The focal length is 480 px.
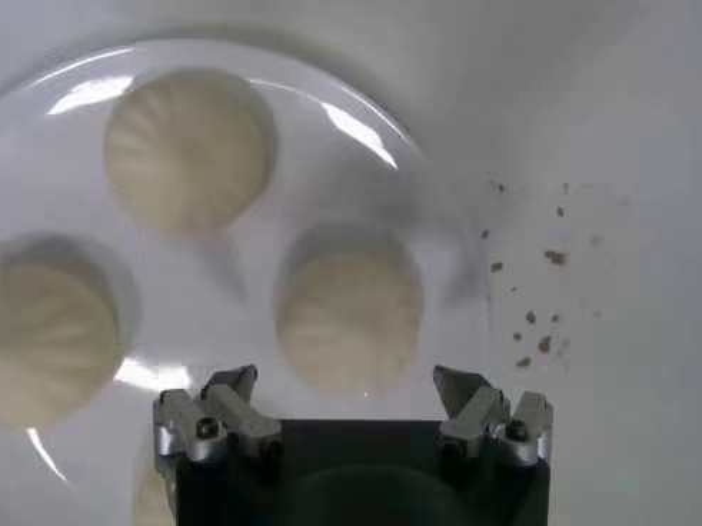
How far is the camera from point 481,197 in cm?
29.9

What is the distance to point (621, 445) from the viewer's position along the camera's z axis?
0.32 meters

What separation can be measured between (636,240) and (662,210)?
0.03 metres

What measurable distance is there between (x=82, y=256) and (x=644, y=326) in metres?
0.35

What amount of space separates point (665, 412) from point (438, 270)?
0.633 ft

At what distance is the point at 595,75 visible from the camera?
12.33 inches

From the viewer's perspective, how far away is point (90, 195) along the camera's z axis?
24.6 cm

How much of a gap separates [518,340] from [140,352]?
8.94 inches

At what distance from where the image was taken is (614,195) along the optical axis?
317 mm

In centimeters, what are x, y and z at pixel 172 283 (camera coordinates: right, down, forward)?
(-10.0, 1.2, 25.8)

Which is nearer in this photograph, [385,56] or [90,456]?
[90,456]

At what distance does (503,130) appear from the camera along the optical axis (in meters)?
0.30

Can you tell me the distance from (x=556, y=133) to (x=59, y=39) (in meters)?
0.30

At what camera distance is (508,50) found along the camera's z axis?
30.1 cm

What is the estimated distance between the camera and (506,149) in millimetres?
302

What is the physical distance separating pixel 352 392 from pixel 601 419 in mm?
170

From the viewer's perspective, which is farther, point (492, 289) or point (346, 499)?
point (492, 289)

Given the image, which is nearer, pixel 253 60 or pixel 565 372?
pixel 253 60

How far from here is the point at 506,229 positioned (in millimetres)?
302

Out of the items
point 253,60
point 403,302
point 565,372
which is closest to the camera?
point 253,60

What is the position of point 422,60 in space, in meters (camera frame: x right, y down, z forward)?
(0.043, -0.122, 0.290)

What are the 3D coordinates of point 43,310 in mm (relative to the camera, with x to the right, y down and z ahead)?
(-147, 23, 217)

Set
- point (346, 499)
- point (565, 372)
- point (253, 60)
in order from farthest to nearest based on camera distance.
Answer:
point (565, 372), point (253, 60), point (346, 499)
